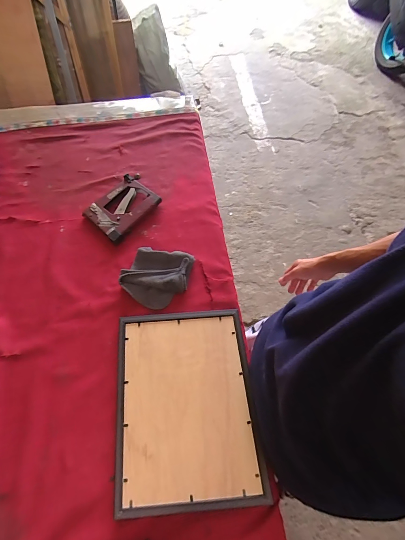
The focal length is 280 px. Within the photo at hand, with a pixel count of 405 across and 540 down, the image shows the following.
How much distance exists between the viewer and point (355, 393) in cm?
27.3

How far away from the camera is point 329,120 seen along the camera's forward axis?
2214mm

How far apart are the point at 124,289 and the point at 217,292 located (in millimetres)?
200

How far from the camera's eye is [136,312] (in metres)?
0.568

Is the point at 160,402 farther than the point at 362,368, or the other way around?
the point at 160,402

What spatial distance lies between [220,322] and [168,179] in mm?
411

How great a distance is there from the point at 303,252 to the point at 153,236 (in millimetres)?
1186

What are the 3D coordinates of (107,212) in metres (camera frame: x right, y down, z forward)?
(-0.238, -0.145, 0.655)

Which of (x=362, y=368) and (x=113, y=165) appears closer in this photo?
(x=362, y=368)

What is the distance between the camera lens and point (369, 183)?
1941mm

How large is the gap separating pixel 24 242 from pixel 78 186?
8.07 inches

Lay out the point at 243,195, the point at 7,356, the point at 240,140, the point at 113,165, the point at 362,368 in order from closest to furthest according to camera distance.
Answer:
the point at 362,368 → the point at 7,356 → the point at 113,165 → the point at 243,195 → the point at 240,140

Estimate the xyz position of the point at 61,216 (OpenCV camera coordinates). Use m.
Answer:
(-0.364, -0.139, 0.664)

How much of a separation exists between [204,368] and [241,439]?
0.126 metres

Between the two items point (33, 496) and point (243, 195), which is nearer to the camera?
point (33, 496)

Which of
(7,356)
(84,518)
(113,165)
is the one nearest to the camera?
(84,518)

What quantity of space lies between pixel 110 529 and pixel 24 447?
0.188 m

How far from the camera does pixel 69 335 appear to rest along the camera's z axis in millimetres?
539

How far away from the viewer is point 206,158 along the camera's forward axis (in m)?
0.785

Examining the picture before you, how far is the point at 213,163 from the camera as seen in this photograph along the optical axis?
74.51 inches

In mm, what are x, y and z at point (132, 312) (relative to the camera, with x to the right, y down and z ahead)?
(-150, 87, 567)

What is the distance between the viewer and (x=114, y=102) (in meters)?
0.886

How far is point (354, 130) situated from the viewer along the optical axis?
2174mm
